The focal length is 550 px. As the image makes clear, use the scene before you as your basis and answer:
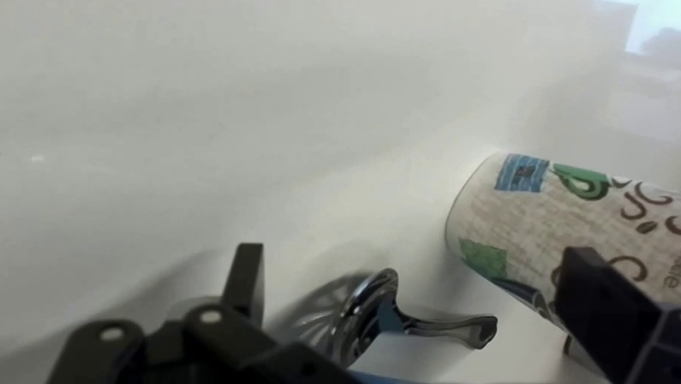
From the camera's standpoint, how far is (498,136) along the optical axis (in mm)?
283

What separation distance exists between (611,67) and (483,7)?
6.49 inches

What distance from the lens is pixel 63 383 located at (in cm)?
8.9

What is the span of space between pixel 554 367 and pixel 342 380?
50.9cm

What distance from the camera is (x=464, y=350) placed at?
359 millimetres

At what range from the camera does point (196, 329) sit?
108mm

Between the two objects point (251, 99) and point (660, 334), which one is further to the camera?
point (251, 99)

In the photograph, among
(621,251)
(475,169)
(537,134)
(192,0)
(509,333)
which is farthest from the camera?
(509,333)

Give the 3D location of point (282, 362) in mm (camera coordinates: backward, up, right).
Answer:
(-90, -29, -10)

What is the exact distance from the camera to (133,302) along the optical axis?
0.158 metres

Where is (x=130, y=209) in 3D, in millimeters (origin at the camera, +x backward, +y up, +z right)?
(-147, -5, -57)

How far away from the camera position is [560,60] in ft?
0.989

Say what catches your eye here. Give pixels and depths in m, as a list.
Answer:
- cup (519,220): 0.252 m

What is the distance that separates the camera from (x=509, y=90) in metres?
0.275

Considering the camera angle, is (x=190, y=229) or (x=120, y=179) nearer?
(x=120, y=179)

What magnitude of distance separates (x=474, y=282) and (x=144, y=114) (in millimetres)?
243

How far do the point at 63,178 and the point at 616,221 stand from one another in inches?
8.04

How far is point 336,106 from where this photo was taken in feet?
0.624
